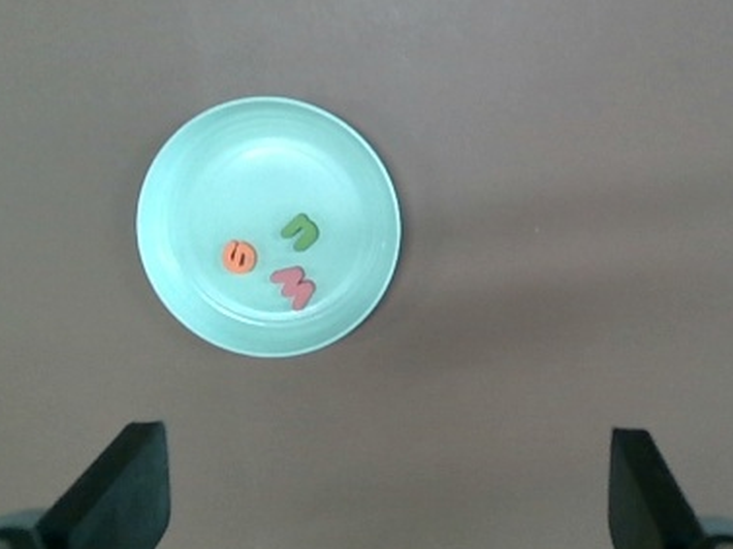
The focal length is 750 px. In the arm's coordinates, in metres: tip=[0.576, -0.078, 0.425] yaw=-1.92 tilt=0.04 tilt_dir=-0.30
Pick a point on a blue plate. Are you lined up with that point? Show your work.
Blue plate: pixel (270, 216)
Where the gripper would land: (427, 203)
Offset right in the picture ~ -0.122 m
Offset up in the picture ~ -0.008 m
Picture right, in the arm's axes = (cos(yaw), sin(yaw)) = (cos(-1.92), sin(-1.92)) = (-0.342, -0.940)
Picture up, in the arm's axes = (-sin(yaw), cos(yaw)) = (0.940, -0.342)
Move = offset right * picture right + offset up * picture up = -0.122 * (-0.342, -0.940) + (-0.008) * (0.940, -0.342) = (0.034, 0.117) m
New position = tip + move = (0.576, -0.078) + (0.034, 0.117) = (0.610, 0.039) m
Distance to move = sqrt(0.034**2 + 0.117**2) = 0.122 m
Lined up (within 0.02 m)? 0.122 >= 0.02, so no
